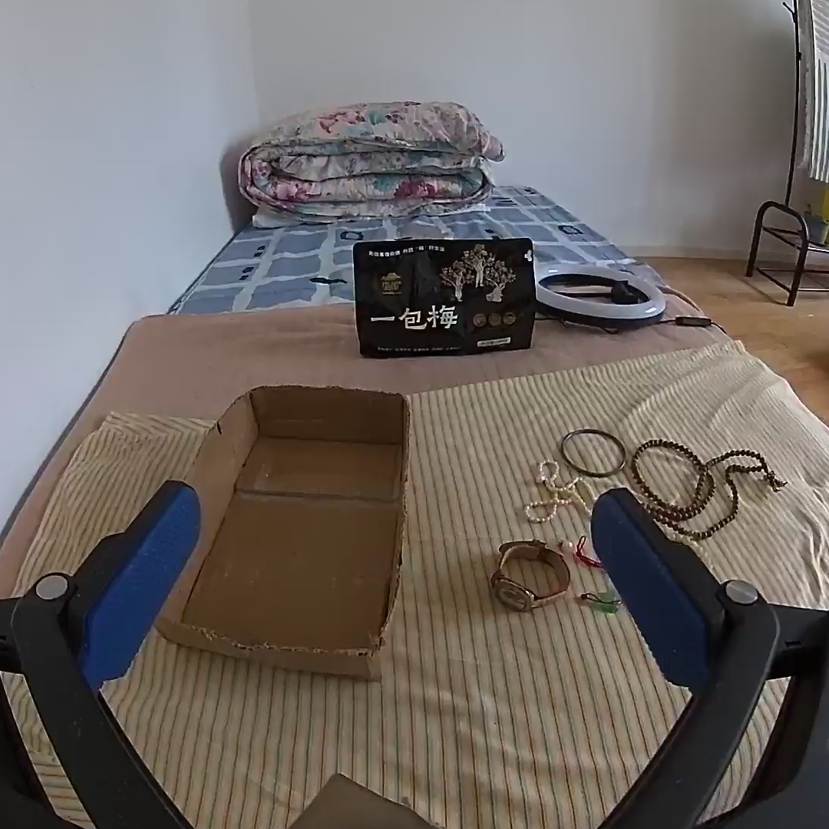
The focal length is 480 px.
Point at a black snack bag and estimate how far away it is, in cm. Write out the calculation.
Location: (425, 297)
Edge pixels: (355, 299), (534, 293)
Size in pixels = √((534 − 355)² + (299 − 293)²) = 179 px
Physical size ≈ 23.5 cm
Distance = focal length × physical size ÷ size in pixels = 480 × 23.5 ÷ 179 = 63.0 cm
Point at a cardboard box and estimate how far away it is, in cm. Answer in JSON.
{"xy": [288, 578], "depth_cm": 33.6}
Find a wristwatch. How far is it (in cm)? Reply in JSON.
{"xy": [519, 599], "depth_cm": 30.5}
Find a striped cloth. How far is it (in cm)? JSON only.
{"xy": [510, 727], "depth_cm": 22.7}
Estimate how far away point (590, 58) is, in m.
1.485
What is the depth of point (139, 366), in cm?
62.4
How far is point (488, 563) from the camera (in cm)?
34.6
